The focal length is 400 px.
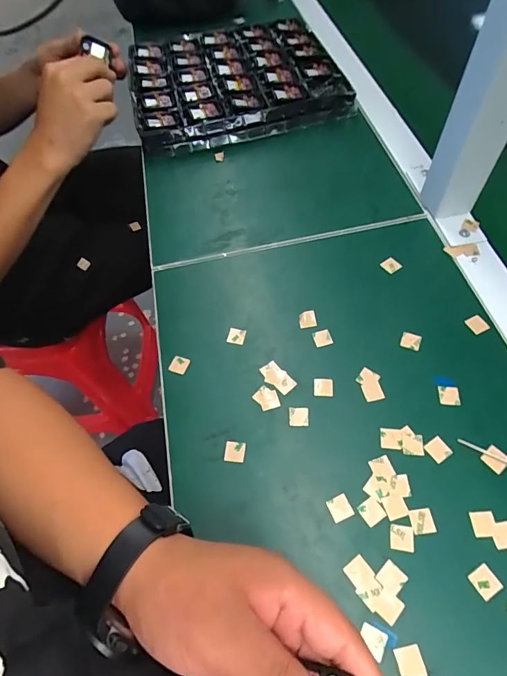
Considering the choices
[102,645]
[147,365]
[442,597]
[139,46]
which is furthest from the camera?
[147,365]

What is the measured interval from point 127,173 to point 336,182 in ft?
1.236

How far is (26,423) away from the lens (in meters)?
0.286

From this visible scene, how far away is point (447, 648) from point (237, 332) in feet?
0.869

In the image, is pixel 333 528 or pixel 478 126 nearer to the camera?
pixel 333 528

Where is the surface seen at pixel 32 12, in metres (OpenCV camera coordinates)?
(-0.224, -0.330, 0.401)

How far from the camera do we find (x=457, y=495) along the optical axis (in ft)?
0.925

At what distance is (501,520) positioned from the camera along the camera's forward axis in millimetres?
272

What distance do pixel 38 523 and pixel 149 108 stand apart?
50.9cm

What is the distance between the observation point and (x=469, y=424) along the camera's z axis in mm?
306

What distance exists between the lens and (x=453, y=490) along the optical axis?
0.932 feet

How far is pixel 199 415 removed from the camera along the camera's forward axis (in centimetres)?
32.7

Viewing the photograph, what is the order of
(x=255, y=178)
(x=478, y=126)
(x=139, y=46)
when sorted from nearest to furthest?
(x=478, y=126) < (x=255, y=178) < (x=139, y=46)

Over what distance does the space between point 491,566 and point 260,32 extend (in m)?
0.746

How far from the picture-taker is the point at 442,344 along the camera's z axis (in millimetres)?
345

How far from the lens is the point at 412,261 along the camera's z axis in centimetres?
39.4

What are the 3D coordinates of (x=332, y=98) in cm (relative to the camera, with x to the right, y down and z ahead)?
(10.2, -30.6, 50.7)

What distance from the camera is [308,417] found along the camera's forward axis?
32.0cm

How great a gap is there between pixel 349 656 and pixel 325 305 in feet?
0.855

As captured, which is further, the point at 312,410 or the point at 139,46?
the point at 139,46

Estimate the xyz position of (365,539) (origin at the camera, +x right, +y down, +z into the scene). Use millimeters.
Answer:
(77, 139, 272)

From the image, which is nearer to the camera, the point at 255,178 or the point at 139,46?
the point at 255,178

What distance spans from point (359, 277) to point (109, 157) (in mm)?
506
